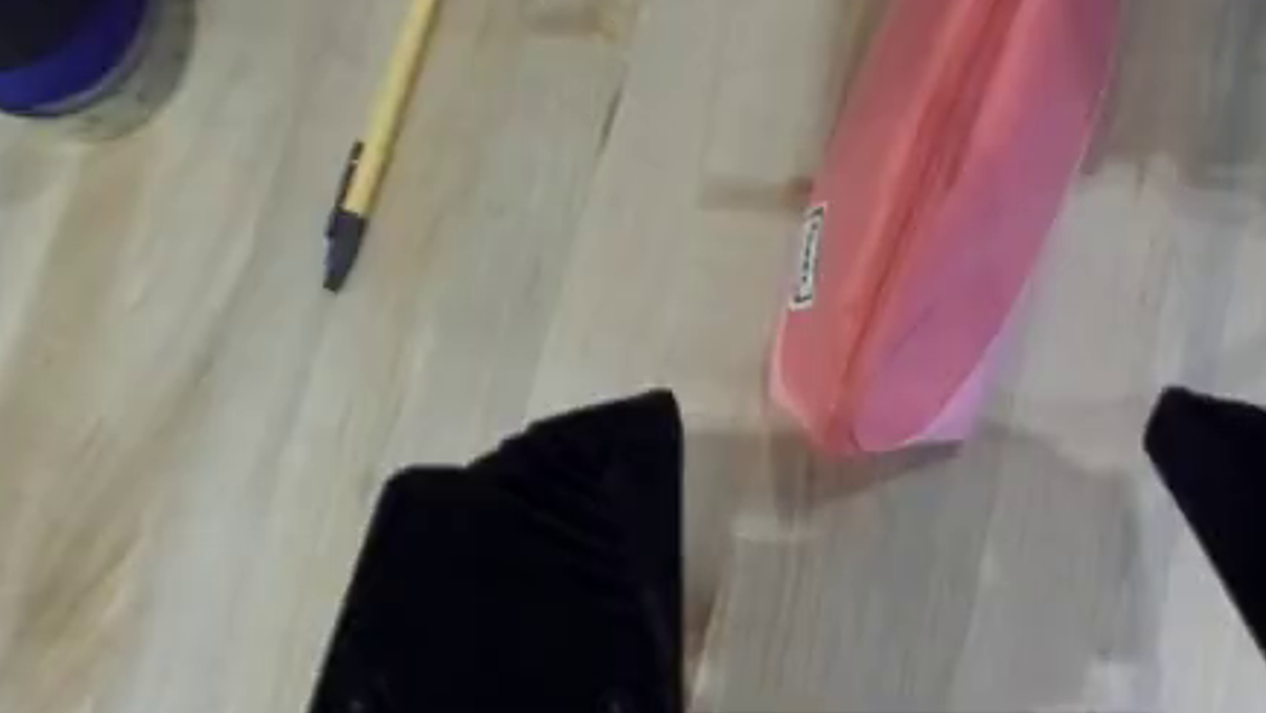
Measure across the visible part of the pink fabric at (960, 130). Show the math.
Actual span ≈ 8.2 cm
Opposite edges: (853, 86), (1071, 176)
Apparent span = √((1071 − 853)² + (176 − 86)²) = 236 px
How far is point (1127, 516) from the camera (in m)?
0.39
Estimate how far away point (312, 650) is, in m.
0.41
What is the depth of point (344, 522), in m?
0.42
